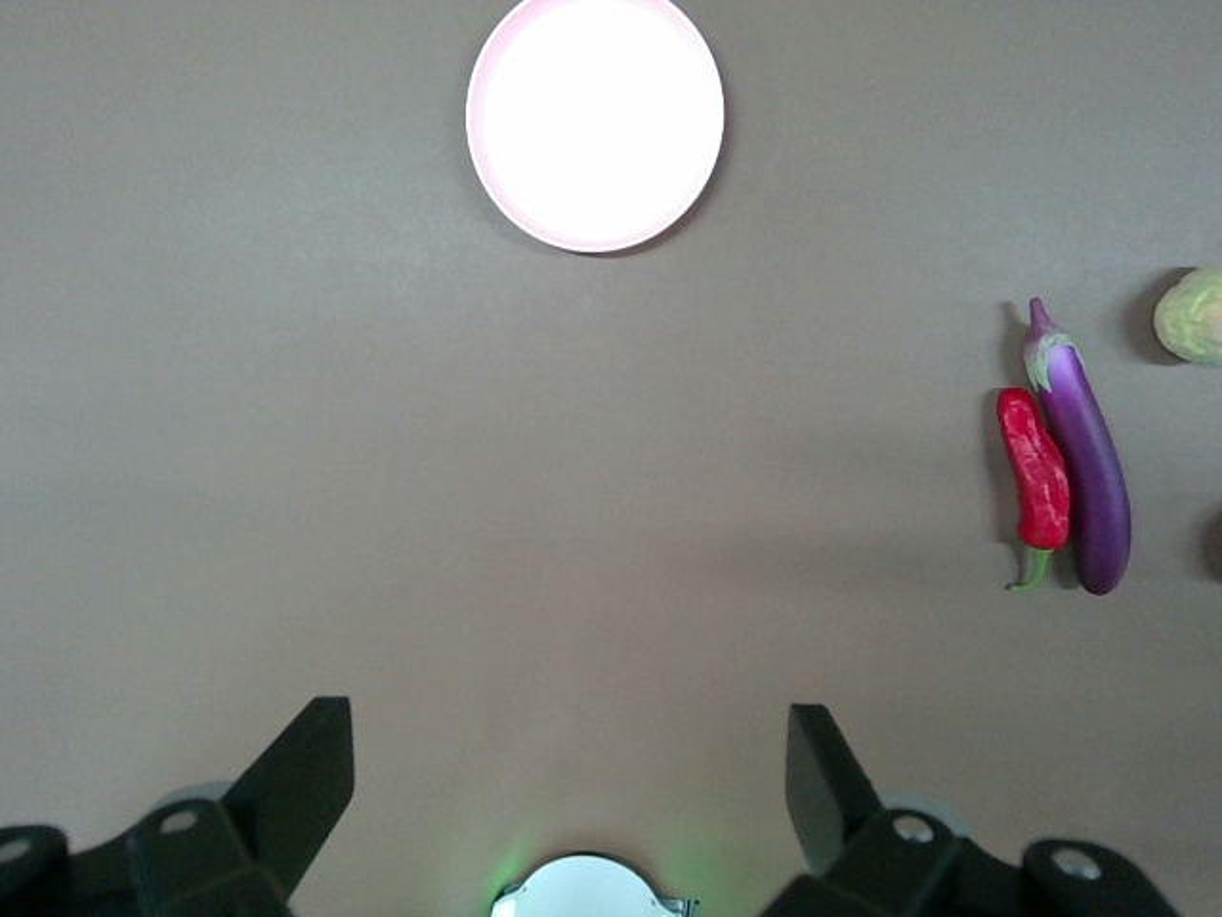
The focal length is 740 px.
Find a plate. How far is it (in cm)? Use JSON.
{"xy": [596, 104], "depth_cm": 57.7}
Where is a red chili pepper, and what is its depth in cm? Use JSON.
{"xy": [1037, 463], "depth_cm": 58.2}
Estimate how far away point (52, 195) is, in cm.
62.4
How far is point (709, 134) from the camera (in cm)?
56.3
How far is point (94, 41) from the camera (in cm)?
59.8
